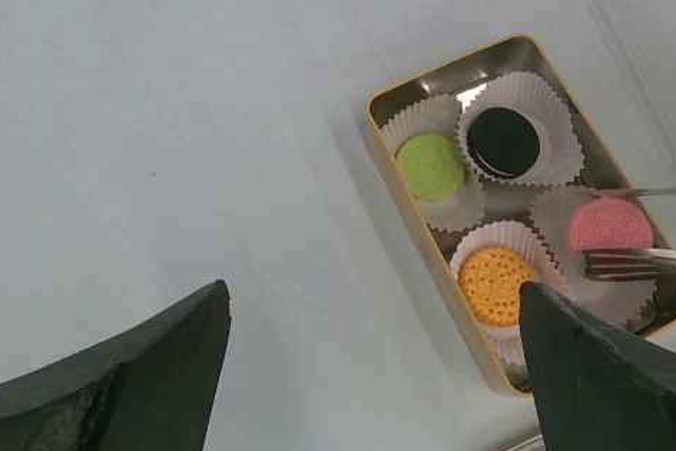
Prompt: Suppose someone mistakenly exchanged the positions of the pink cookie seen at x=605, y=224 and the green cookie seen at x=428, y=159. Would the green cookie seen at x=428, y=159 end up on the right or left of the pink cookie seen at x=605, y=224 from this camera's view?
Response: Right.

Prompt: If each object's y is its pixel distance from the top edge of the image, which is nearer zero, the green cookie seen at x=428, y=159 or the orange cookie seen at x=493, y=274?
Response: The green cookie.

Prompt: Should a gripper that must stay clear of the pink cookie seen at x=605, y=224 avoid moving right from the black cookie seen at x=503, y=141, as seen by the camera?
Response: Yes.

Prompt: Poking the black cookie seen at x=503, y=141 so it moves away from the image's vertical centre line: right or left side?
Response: Left.

